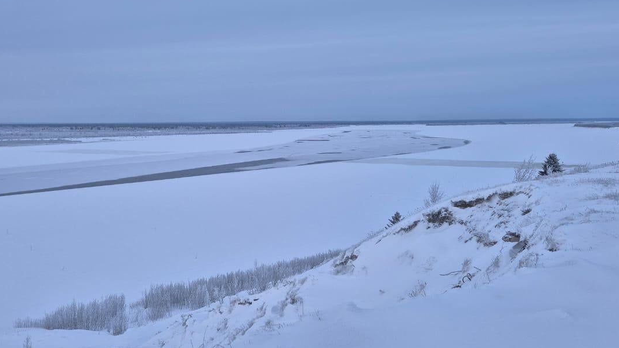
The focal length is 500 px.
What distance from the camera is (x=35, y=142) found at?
51.4m

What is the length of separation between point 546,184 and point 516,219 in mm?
1437

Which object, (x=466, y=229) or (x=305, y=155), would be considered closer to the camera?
(x=466, y=229)

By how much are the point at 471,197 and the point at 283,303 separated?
3428mm

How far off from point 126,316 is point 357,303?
159 inches

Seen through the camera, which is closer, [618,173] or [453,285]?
[453,285]

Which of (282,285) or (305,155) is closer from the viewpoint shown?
(282,285)

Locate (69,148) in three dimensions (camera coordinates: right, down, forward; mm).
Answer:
(-21202, -2280, 43597)

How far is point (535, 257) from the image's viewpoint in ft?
15.4

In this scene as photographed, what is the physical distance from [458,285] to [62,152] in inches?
1566

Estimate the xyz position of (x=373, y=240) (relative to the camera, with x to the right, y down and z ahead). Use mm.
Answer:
(966, 999, 7622)

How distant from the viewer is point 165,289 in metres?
8.34

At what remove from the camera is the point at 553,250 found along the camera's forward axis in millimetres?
4776

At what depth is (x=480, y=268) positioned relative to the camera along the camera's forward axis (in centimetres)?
558

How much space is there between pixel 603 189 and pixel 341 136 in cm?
6601

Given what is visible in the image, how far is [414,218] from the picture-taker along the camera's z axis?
7548 millimetres

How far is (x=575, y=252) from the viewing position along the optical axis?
14.9 feet

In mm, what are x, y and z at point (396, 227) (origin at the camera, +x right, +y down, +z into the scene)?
(1305, 797, 7623)

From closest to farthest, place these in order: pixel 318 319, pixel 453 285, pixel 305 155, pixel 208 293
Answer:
pixel 318 319 < pixel 453 285 < pixel 208 293 < pixel 305 155

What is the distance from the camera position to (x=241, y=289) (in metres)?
8.29

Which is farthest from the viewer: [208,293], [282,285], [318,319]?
[208,293]

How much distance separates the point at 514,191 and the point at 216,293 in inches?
187

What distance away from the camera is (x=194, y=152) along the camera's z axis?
39.6 meters
